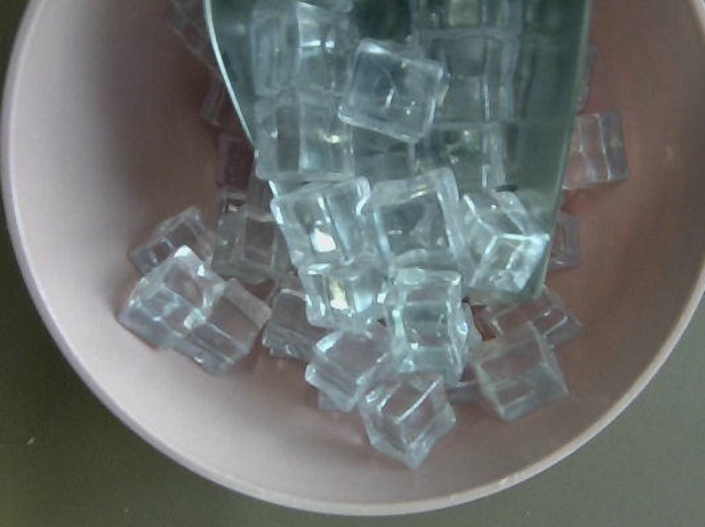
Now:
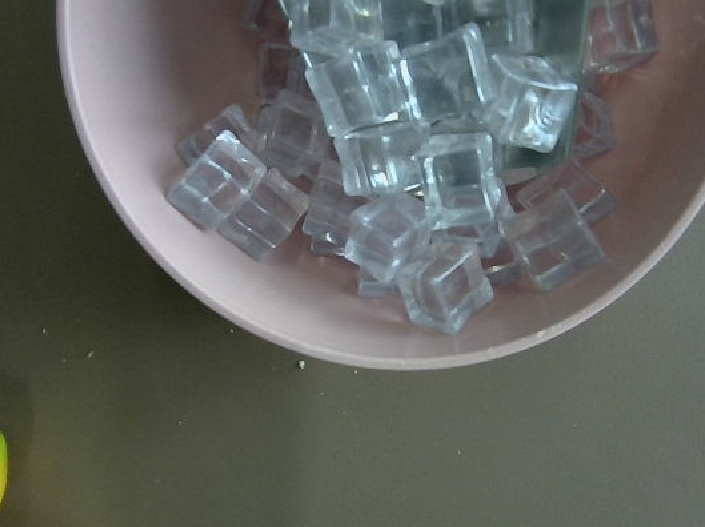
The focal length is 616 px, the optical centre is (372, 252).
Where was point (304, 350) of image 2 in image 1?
[260, 497]
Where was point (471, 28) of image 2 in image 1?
[444, 176]
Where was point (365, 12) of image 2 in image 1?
[335, 139]
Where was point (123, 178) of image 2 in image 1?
[69, 311]
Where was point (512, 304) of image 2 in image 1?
[476, 429]
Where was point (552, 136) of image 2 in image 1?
[522, 279]
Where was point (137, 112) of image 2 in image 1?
[87, 225]
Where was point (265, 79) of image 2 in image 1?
[227, 173]
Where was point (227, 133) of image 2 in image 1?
[184, 249]
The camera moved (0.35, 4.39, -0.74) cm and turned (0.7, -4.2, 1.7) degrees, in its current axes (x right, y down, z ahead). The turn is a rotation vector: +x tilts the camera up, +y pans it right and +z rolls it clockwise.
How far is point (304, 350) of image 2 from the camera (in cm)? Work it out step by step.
Match in image 1: (260, 497)
Lens distortion: small
Without the rotation = (260, 497) rotated by (-0.7, 4.2, -1.7) degrees = (313, 506)
Parallax in y = 506 − 350 = 156 px
Pixels from centre = 506 − 252 = 254 px
Depth = (focal length × move down − pixels from centre × move ahead) / parallax = (616 × 4.39 − 254 × (-0.74)) / 156 = (2704.24 − (-187.96)) / 156 = 2892.2 / 156 = 18.5 cm
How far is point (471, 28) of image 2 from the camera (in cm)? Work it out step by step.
Match in image 1: (444, 176)
Lens distortion: small
Without the rotation = (444, 176) rotated by (-0.7, 4.2, -1.7) degrees = (488, 180)
Parallax in y = 180 − 28 = 152 px
Pixels from centre = 180 − 252 = -72 px
Depth = (focal length × move down − pixels from centre × move ahead) / parallax = (616 × 4.39 − (-72) × (-0.74)) / 152 = (2704.24 − 53.28) / 152 = 2650.96 / 152 = 17.4 cm
